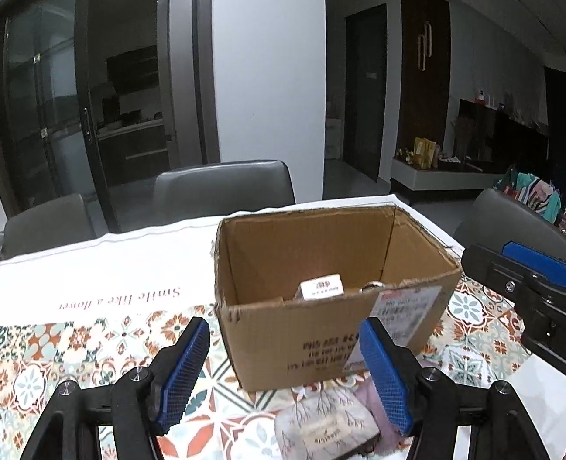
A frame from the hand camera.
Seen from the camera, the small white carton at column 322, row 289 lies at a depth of 31.1 cm.
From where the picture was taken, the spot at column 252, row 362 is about 22.7 cm away.
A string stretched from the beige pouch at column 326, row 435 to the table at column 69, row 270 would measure 60.5 cm.
